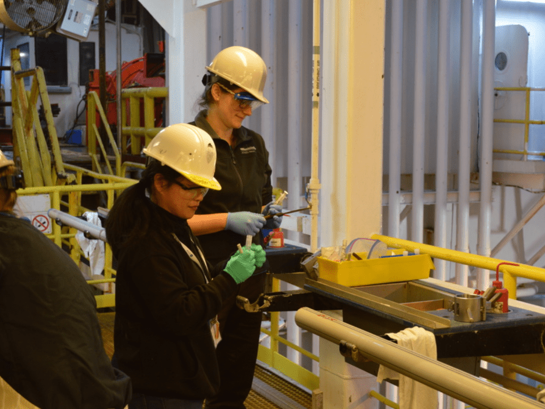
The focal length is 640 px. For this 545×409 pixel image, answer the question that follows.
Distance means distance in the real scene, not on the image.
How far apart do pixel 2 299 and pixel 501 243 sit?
29.0 feet

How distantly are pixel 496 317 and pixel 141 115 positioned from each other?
1149 centimetres

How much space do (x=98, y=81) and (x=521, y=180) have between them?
27.2 feet

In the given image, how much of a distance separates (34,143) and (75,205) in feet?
7.56

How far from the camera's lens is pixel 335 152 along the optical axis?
3.45 m

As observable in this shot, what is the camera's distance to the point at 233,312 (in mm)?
2946

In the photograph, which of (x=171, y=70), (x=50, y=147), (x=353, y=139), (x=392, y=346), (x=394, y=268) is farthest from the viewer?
(x=50, y=147)

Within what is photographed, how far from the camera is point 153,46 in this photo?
17.5 metres

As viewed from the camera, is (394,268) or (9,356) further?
(394,268)

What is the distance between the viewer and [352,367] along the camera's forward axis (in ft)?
9.94

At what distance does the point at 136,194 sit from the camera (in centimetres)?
201

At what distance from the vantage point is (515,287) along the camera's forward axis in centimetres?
282

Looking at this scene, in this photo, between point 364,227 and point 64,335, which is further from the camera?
point 364,227

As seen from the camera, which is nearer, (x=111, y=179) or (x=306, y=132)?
(x=111, y=179)

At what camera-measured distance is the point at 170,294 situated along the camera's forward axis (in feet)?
6.04

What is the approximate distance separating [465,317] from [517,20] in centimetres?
911

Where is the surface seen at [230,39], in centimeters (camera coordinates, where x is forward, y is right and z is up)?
(641, -41, 164)

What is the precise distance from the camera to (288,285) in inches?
288

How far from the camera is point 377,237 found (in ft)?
11.3

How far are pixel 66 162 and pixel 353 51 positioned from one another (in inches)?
293

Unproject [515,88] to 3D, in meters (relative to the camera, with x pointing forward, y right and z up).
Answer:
(9.06, 3.42, 1.64)

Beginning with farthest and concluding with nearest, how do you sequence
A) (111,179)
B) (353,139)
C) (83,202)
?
(83,202) > (111,179) > (353,139)

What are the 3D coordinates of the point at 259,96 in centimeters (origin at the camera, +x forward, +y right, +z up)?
(284, -6, 48)
